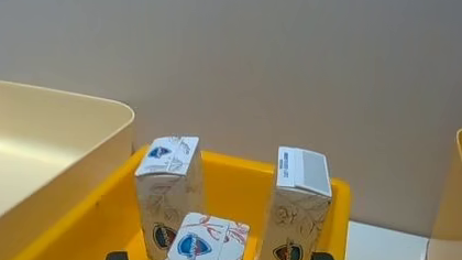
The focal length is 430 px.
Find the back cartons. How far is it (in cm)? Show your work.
Location: (293, 225)
Opposite edges: (267, 223), (319, 232)
Size in pixels = √((319 - 267)² + (232 - 223)²) = 53 px
Physical size ≈ 3.3 cm
Distance = focal length · physical size / size in pixels = 430 · 3.3 / 53 = 26.8 cm
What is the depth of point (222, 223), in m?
0.23
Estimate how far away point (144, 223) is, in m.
0.29
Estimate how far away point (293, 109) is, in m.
0.40
